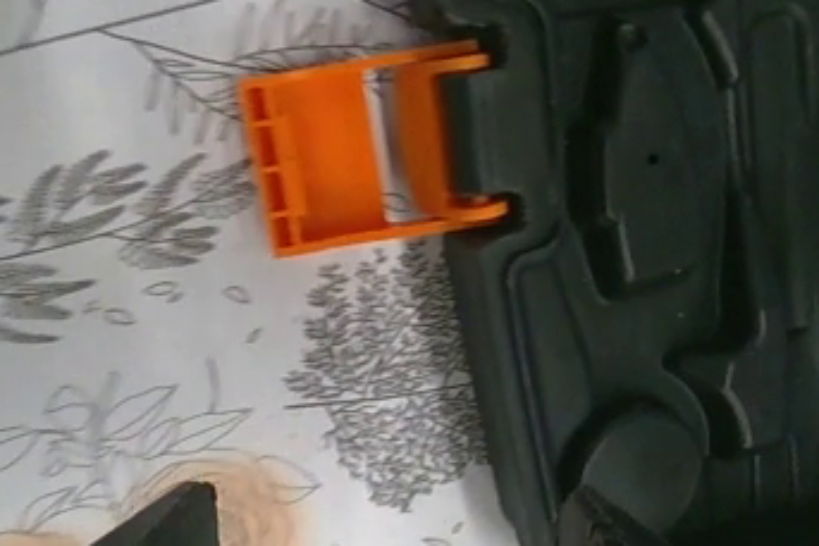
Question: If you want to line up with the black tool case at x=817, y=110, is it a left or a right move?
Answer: Right

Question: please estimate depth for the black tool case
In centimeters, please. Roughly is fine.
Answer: 22 centimetres

